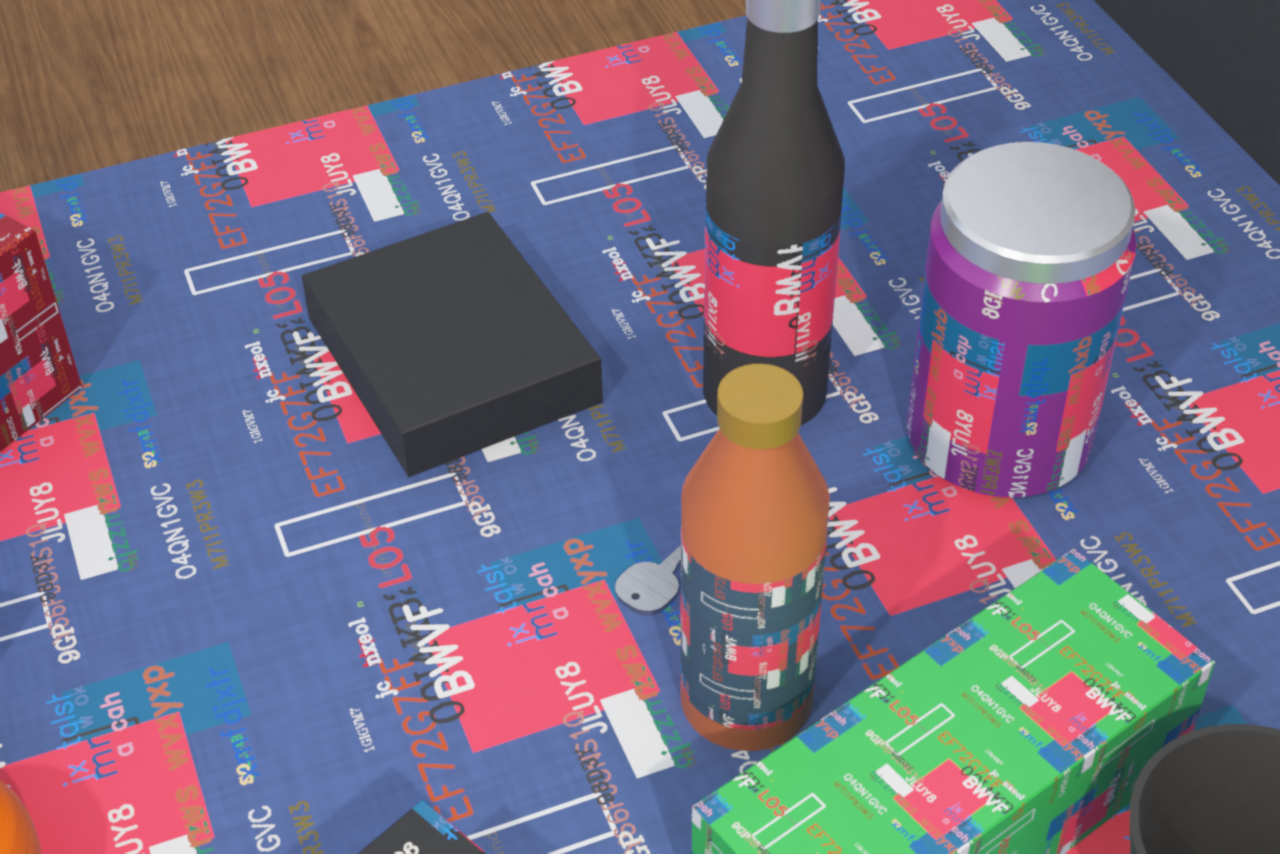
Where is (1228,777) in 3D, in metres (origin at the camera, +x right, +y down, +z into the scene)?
(0.216, 0.129, 0.719)

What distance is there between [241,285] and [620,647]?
1.006 ft

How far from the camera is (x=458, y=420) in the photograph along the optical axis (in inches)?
35.39

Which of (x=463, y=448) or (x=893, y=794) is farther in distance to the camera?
(x=463, y=448)

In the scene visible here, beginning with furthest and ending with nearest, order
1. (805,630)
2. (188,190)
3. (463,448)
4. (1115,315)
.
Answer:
(188,190)
(463,448)
(1115,315)
(805,630)

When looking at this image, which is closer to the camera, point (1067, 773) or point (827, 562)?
point (1067, 773)

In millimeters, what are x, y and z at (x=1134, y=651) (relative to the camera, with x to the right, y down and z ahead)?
(189, 86, 748)

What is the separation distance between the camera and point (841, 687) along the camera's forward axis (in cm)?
82.1

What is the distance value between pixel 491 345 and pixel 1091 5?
1.548 ft

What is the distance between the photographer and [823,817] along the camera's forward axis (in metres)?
0.697

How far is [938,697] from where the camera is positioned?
73.3 cm

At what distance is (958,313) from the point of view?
82.8cm

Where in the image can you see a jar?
(1019, 317)

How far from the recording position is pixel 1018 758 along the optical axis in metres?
0.714

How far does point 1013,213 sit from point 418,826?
34.7cm

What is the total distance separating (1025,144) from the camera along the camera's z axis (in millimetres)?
844

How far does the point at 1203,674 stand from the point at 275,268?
0.515 meters

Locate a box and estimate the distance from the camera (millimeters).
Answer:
[452,342], 927 millimeters

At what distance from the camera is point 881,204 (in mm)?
1044
